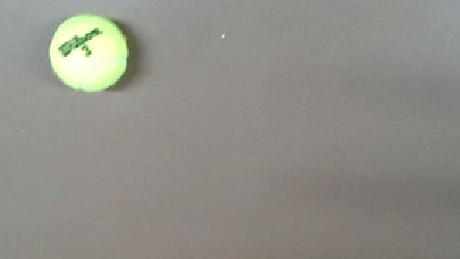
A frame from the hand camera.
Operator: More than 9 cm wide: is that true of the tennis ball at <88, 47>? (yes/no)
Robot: No.
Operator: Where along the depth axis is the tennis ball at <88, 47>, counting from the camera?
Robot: 47.2 cm.
